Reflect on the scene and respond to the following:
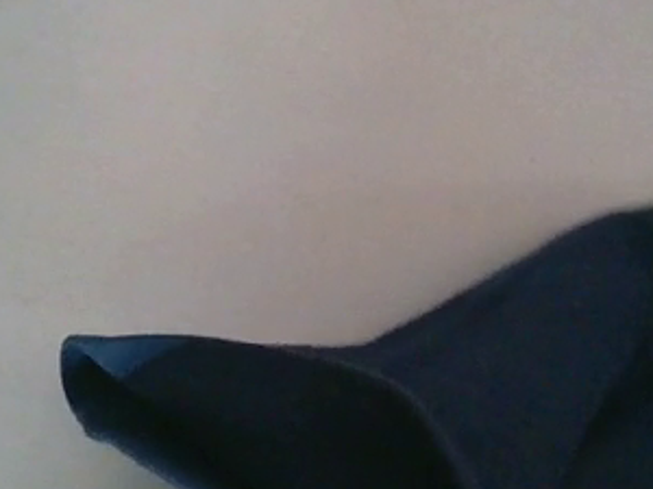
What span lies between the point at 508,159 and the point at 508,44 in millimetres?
38

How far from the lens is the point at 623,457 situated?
0.707 feet

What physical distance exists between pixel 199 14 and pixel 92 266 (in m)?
0.080

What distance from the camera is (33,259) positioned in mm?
222

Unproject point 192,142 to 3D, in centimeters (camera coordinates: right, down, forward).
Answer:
(-3.7, -2.8, 23.8)

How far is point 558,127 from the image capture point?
0.260 meters

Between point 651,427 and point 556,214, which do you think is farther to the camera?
point 556,214

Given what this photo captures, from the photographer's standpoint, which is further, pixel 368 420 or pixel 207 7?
pixel 207 7

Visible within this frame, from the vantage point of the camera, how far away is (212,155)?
23.8 centimetres

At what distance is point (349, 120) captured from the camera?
0.815 feet

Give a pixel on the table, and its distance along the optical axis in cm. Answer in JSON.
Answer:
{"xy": [270, 55], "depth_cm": 25.0}

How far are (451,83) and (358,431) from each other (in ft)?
0.412

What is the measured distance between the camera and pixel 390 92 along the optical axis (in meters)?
0.253

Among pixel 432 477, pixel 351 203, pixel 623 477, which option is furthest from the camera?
pixel 351 203

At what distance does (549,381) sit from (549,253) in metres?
0.045

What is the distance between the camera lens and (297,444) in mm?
169

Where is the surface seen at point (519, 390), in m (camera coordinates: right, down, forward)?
(0.046, 0.035, 0.202)

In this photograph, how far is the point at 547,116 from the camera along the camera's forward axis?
0.260 m
